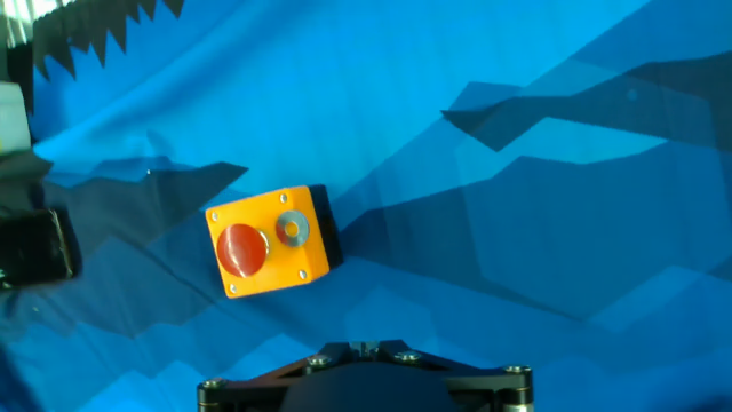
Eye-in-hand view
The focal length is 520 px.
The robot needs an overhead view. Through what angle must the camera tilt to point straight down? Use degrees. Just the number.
22
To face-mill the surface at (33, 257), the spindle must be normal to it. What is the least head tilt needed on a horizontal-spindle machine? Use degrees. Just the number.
87
